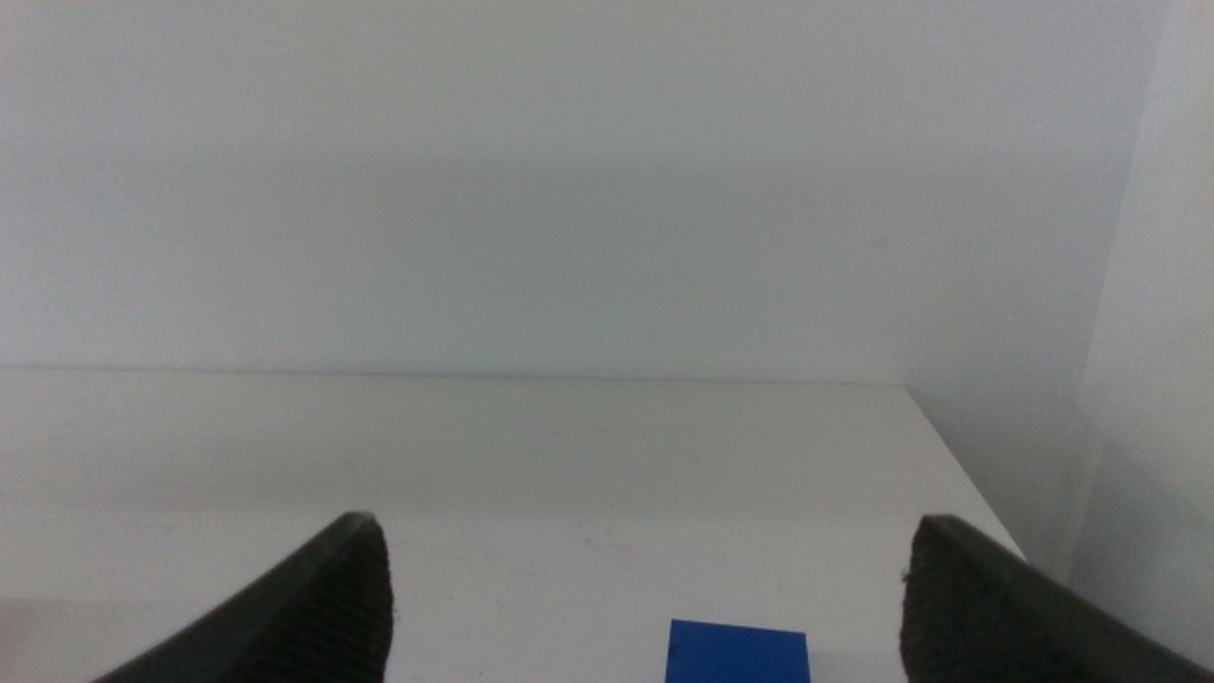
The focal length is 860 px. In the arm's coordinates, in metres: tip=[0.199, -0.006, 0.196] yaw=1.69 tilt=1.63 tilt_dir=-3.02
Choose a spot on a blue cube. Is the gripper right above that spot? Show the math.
Blue cube: at (740, 651)
Spot straight below the gripper: below the image
Error right in the image ≈ 0.043 m
Error up in the image ≈ 0.176 m
Image right, in the arm's axes = (cos(yaw), sin(yaw)) = (cos(1.69), sin(1.69)) = (-0.119, 0.993)
Image up, in the arm's axes = (-sin(yaw), cos(yaw)) = (-0.993, -0.119)
Move = error right * image right + error up * image up = 0.043 * (-0.119, 0.993) + 0.176 * (-0.993, -0.119) = (-0.180, 0.022) m
Target = tip + move = (0.199, -0.006) + (-0.180, 0.022) = (0.019, 0.016) m
Distance to move = sqrt((-0.180)^2 + 0.022^2) = 0.181 m
Lined up (within 0.02 m)? 0.181 >= 0.02, so no
